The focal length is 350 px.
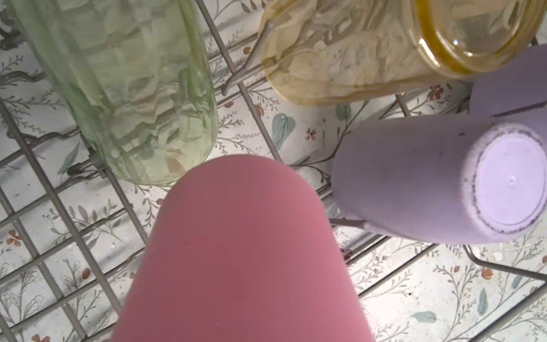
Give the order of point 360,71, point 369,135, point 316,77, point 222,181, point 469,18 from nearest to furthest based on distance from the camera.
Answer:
point 222,181
point 469,18
point 360,71
point 316,77
point 369,135

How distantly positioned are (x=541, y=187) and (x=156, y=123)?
18.4 cm

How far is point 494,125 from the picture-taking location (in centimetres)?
17.0

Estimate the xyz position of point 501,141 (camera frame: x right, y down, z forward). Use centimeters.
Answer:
(10.1, -1.2, 16.9)

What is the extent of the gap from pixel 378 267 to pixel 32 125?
0.301 m

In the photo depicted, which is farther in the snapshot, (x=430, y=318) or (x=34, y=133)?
(x=430, y=318)

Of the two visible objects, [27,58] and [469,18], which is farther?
[27,58]

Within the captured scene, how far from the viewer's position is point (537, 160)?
0.574 feet

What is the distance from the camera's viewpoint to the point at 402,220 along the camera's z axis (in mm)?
202

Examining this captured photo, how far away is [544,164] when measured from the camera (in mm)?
176

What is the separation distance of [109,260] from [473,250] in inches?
12.71

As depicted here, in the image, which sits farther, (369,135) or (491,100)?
(491,100)

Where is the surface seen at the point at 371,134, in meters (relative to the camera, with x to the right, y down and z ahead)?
(0.061, -0.021, 0.234)

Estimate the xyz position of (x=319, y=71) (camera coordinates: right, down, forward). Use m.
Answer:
(0.024, -0.050, 0.198)

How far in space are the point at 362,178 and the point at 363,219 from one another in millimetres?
30

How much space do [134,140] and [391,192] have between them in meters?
0.140

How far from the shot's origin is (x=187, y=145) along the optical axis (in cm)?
19.7

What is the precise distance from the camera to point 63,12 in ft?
0.353

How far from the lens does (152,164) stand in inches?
7.62

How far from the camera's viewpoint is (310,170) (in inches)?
11.89

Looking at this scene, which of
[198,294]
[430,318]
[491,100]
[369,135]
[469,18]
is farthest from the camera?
[430,318]

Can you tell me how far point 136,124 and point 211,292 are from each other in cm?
11.2

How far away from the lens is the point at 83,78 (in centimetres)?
13.2
